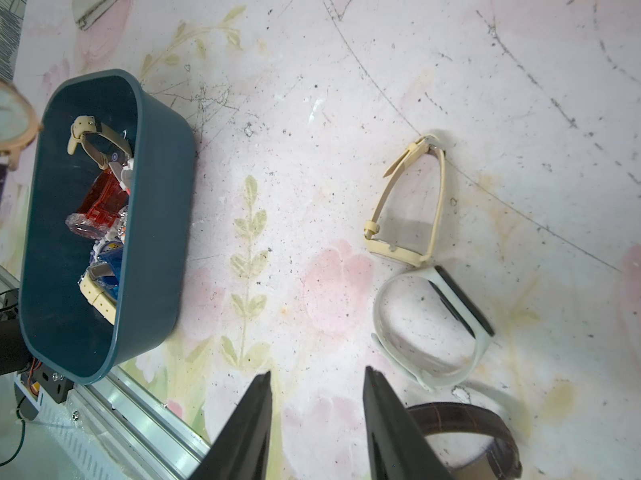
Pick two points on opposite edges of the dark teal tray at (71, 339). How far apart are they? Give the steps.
Actual size ≈ 16.5 cm
Edges: (28, 218), (187, 235)
Apparent size = √((187 − 28)² + (235 − 218)²) = 160 px
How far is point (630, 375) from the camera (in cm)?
13.7
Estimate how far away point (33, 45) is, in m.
0.436
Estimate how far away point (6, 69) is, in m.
0.483
